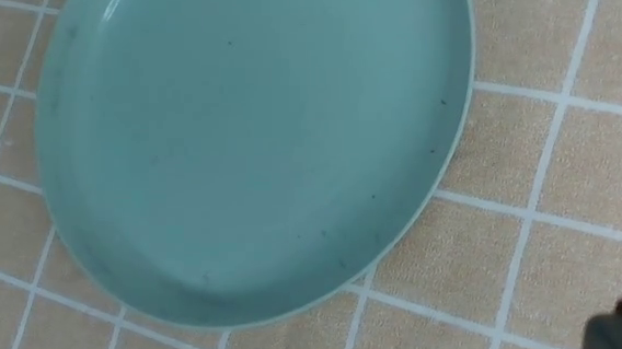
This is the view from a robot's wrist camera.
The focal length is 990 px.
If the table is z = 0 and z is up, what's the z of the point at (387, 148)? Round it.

approximately 0 in

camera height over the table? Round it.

approximately 13 in

